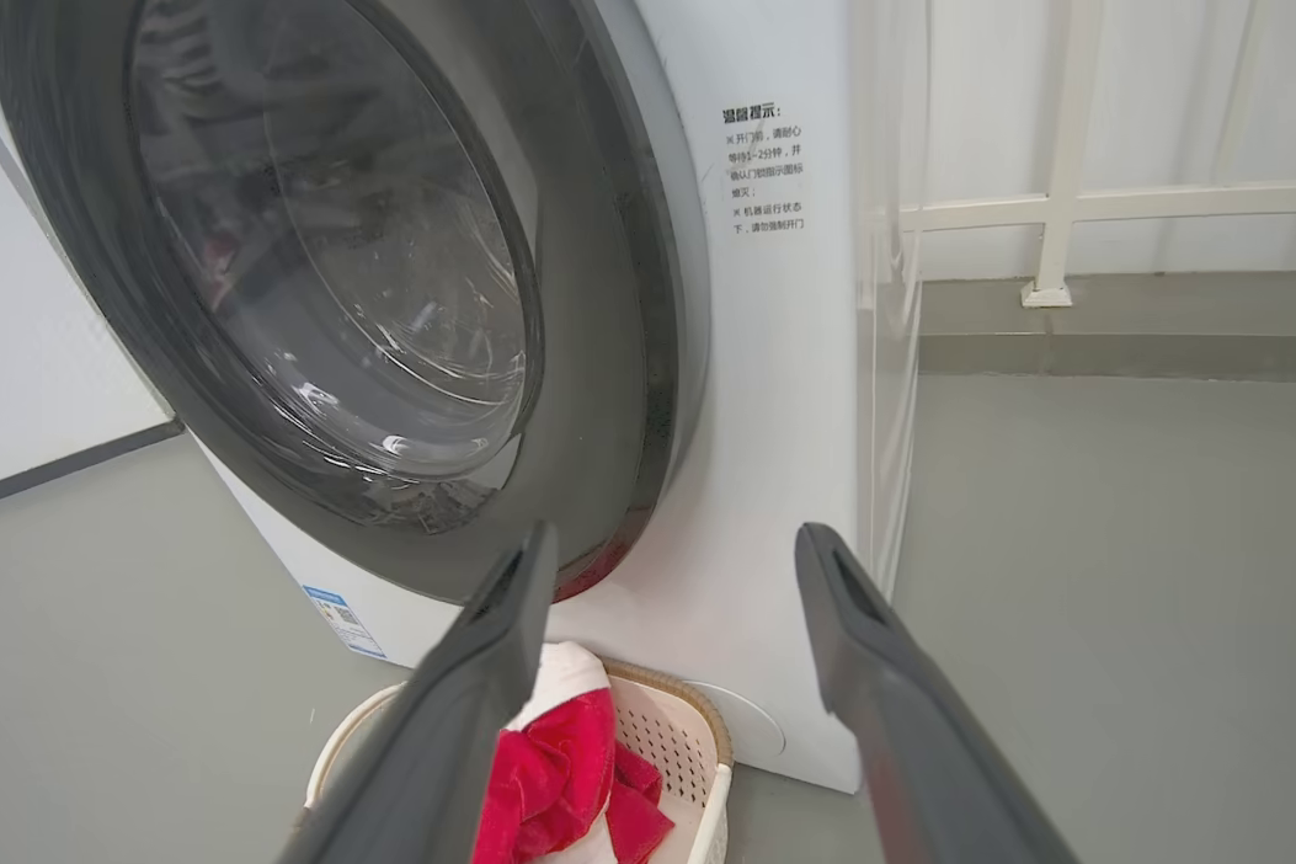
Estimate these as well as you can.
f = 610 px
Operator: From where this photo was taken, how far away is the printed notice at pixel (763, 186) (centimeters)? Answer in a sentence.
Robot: In this image, the depth of the printed notice at pixel (763, 186) is roughly 24.5 cm.
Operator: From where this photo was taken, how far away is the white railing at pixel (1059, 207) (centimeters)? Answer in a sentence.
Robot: In this image, the depth of the white railing at pixel (1059, 207) is roughly 94.3 cm.
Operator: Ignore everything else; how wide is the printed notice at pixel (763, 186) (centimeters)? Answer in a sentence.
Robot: To fit around the printed notice at pixel (763, 186), the fingers should spread 3.1 cm.
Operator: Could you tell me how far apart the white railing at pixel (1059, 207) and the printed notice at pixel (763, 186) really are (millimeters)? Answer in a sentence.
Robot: Between the white railing at pixel (1059, 207) and the printed notice at pixel (763, 186), the distance is 958 mm.
